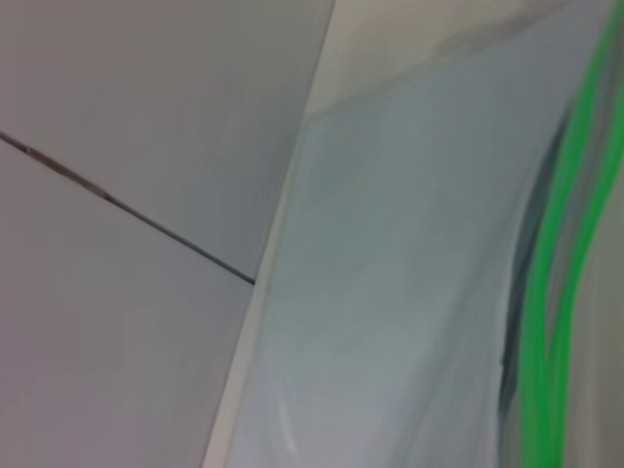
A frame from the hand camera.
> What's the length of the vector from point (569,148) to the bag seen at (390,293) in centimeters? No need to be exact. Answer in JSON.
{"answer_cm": 12}
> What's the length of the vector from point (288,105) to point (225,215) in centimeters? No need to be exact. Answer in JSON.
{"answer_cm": 12}
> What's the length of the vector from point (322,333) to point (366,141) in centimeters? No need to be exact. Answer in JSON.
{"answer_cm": 14}
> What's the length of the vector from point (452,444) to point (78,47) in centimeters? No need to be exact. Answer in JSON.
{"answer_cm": 28}
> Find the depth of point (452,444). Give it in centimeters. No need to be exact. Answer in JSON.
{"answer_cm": 26}
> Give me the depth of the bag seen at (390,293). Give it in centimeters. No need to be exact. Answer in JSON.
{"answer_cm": 32}
